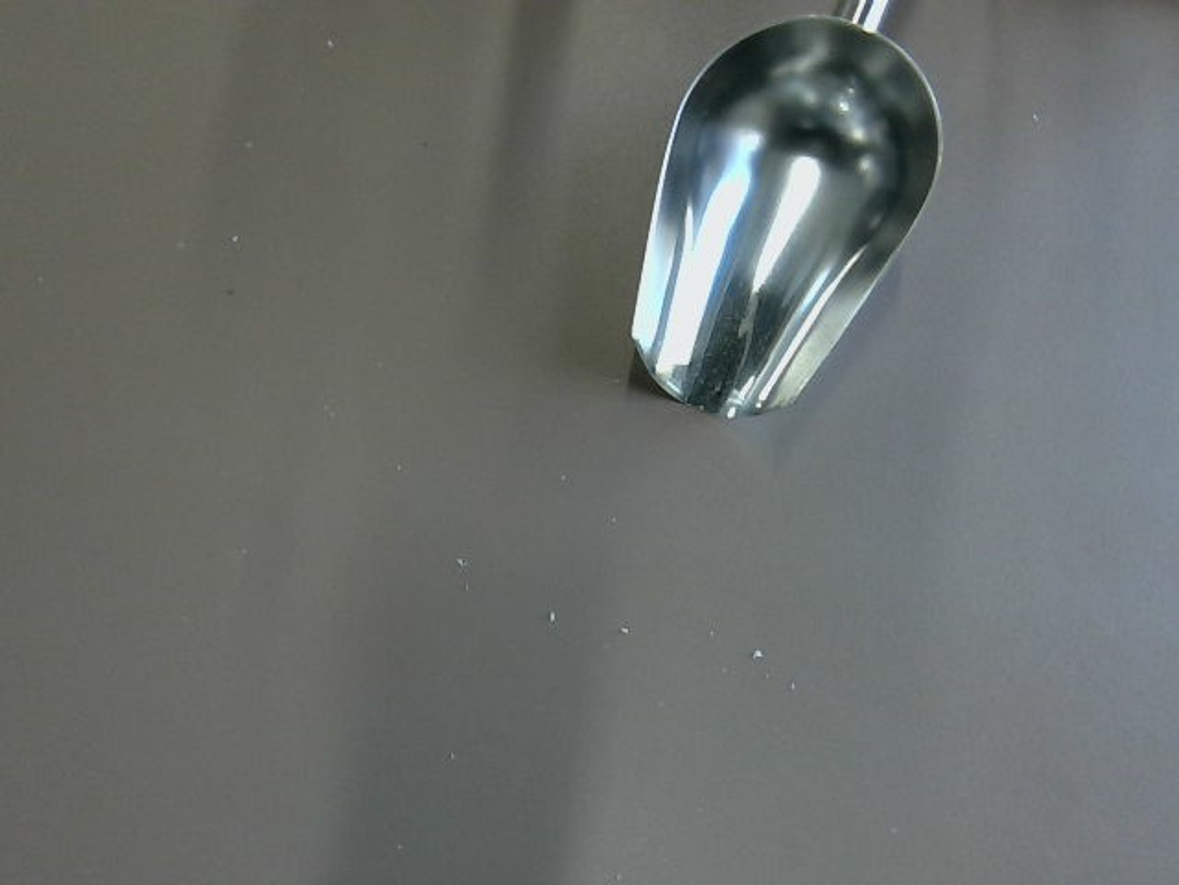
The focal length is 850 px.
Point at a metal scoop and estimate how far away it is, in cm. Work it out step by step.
Pixel: (804, 152)
Edge pixels: (670, 144), (891, 254)
Span in pixels = √((891 − 670)² + (254 − 144)²) = 247 px
Physical span ≈ 9.2 cm
Distance = focal length × physical span ÷ span in pixels = 850 × 9.2 ÷ 247 = 31.7 cm
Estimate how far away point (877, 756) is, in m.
0.320
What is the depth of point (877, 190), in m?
0.319
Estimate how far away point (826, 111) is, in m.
0.322
